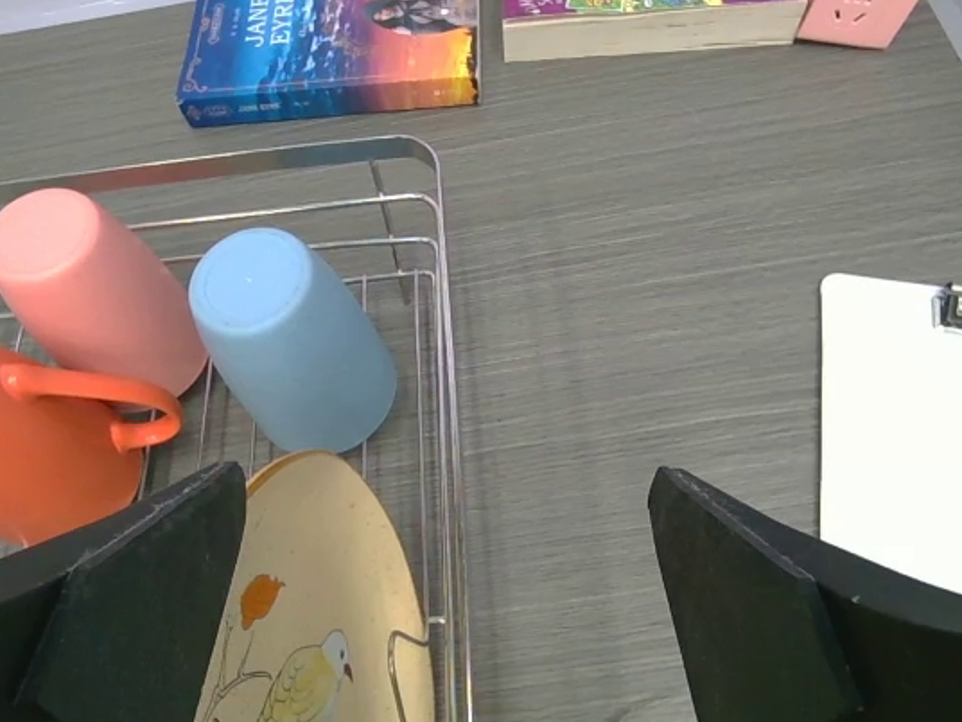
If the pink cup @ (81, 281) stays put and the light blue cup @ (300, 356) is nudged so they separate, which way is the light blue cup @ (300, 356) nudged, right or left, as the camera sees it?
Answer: right
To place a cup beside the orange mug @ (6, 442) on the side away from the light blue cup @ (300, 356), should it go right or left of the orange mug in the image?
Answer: left
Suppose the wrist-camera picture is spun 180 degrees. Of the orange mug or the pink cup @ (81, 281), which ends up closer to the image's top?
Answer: the orange mug
